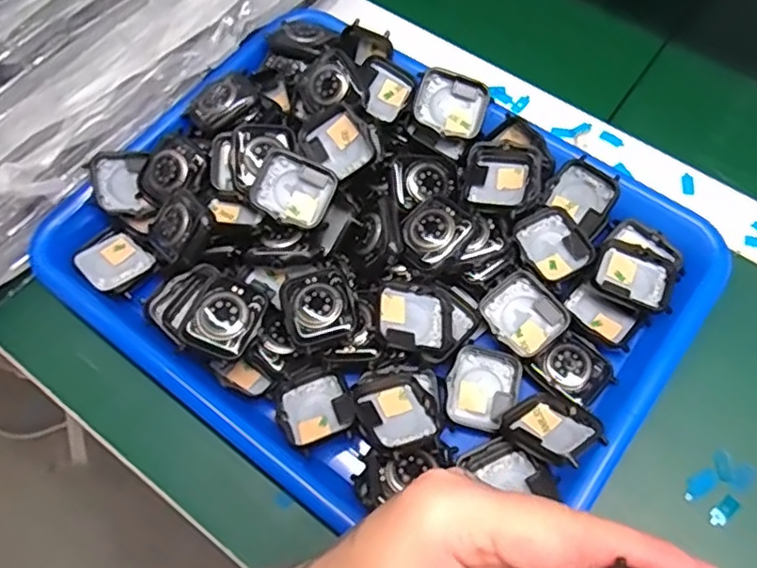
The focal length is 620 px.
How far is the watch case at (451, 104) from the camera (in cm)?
37.8
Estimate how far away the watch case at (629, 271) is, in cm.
35.0
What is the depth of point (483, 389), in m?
0.324
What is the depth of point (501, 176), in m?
0.347
